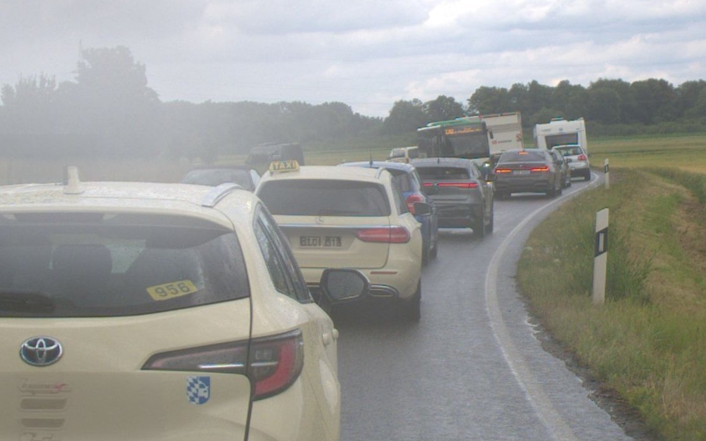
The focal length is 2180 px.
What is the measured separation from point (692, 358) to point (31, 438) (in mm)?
9561

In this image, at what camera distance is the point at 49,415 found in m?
6.40

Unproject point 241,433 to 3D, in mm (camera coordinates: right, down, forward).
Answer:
(-325, 615, 6342)

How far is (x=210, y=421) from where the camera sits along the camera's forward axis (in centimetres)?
633

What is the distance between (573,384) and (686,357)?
805 mm

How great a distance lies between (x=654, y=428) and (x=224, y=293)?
21.5ft

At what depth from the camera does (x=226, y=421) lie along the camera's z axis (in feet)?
20.9

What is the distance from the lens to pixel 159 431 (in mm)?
6287

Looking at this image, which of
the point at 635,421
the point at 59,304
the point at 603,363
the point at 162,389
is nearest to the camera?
the point at 162,389

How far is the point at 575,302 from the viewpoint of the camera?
21.9 m

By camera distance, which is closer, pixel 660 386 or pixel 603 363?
pixel 660 386

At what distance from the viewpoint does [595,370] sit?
16031mm

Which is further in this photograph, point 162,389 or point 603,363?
point 603,363

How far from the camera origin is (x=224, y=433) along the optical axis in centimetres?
633

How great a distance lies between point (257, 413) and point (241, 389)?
0.12 m

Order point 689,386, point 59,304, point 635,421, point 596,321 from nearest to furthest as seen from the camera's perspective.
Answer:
point 59,304
point 635,421
point 689,386
point 596,321

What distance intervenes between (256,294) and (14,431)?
84cm

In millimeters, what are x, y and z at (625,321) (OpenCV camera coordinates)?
(2270, 842, 18246)

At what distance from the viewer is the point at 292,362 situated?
6.52 metres

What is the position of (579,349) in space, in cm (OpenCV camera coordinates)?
(184, 104, 1774)

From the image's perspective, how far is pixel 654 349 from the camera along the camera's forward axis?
1545 centimetres

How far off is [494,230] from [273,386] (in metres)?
34.4

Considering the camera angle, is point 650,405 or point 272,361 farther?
point 650,405
